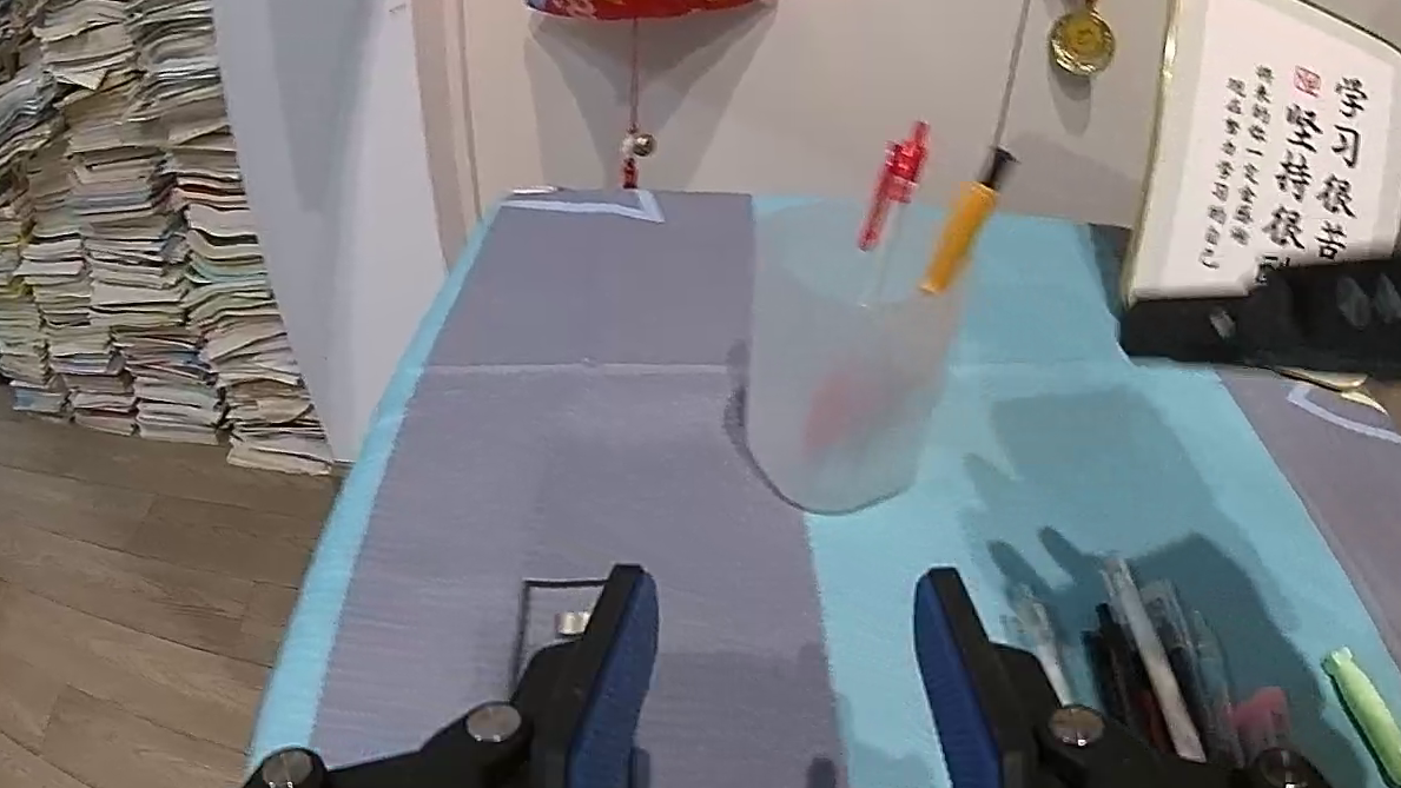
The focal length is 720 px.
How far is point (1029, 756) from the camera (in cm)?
7.2
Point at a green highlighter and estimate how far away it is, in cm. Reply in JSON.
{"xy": [1363, 701], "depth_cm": 20.3}
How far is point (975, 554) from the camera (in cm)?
26.2
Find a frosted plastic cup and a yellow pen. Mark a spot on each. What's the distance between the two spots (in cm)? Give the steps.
Frosted plastic cup: pixel (846, 382), depth ~ 23.1 cm
Yellow pen: pixel (957, 238), depth ~ 22.8 cm
Difference across the image ~ 6.0 cm
Depth difference = 23.1 - 22.8 = 0.3 cm
Total distance = sqrt(difference across the image**2 + depth difference**2) = sqrt(6.0**2 + 0.3**2) = 6.0 cm
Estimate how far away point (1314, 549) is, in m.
0.274
